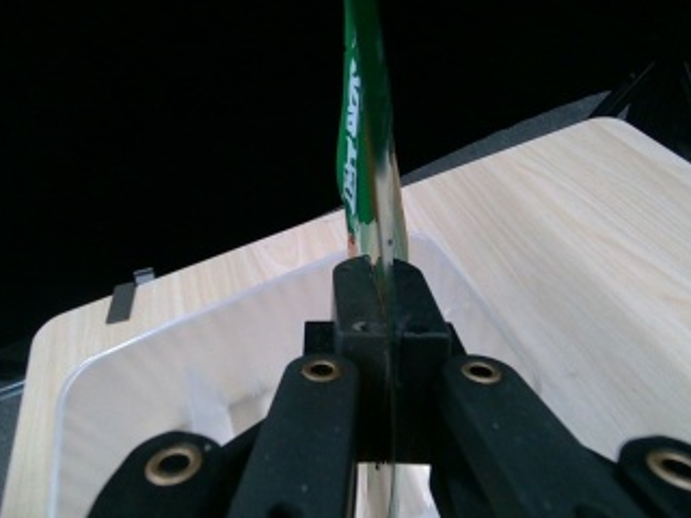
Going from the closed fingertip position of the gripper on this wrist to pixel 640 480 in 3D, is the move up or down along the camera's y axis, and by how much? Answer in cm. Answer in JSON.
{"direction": "down", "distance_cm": 1.7}

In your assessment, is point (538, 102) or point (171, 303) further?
point (538, 102)

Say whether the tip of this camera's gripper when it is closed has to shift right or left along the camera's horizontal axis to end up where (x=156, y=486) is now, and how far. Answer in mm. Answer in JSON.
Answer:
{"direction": "left", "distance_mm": 25}

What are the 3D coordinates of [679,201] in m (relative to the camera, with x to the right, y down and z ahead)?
(0.271, -0.047, 0.391)

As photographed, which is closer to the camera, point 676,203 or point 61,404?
point 61,404

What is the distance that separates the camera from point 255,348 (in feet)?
1.023

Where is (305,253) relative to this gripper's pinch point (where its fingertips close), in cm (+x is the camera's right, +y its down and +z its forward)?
(-4.1, -1.3, 31.2)

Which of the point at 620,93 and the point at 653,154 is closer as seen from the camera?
the point at 653,154

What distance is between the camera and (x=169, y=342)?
0.927 feet

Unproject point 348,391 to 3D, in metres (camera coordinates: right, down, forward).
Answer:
(0.000, 0.019, 0.067)

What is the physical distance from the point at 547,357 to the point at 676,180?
21.6 cm

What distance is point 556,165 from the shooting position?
0.448m

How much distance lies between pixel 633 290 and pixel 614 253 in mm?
36

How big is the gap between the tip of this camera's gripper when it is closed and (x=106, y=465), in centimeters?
24.2

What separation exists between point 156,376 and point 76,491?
0.077 metres

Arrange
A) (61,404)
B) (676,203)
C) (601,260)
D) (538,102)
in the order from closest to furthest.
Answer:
(61,404), (601,260), (676,203), (538,102)

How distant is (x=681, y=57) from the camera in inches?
46.53

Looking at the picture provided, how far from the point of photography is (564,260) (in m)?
0.373

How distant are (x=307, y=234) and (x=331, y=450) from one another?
389mm

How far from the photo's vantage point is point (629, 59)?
1178 mm

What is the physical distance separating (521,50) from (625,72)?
344 millimetres

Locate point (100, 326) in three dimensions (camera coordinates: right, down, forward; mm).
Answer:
(-220, 61, 409)

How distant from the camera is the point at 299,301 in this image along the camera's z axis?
300 mm

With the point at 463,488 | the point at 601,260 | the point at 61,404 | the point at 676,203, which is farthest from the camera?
the point at 676,203

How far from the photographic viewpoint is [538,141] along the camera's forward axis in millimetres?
476

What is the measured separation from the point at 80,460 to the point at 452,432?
0.257 metres

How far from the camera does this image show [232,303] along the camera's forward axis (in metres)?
0.283
